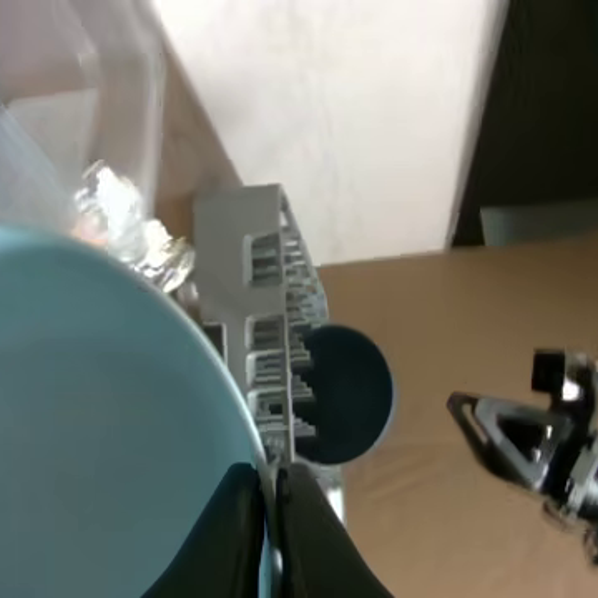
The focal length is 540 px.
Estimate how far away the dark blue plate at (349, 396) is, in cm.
77.0
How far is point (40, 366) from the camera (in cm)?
14.0
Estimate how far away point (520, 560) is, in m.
0.985
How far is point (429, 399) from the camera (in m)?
1.116
